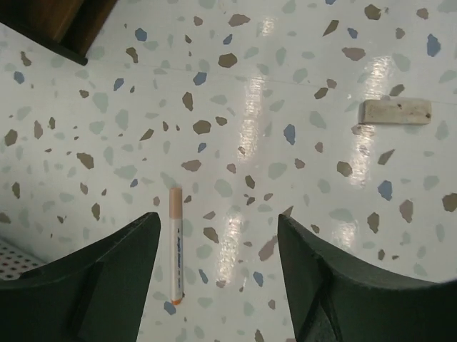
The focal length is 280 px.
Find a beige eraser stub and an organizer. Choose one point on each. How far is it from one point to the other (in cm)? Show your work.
Beige eraser stub: at (395, 112), depth ~ 24.2 cm
Organizer: at (61, 25), depth ~ 25.9 cm
Gap in the image plane ~ 31.6 cm
Depth gap = 25.9 - 24.2 = 1.7 cm
Total distance = sqrt(gap in the image plane**2 + depth gap**2) = sqrt(31.6**2 + 1.7**2) = 31.6 cm
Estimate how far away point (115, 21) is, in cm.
29.7
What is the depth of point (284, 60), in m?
0.268
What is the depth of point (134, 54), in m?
0.295
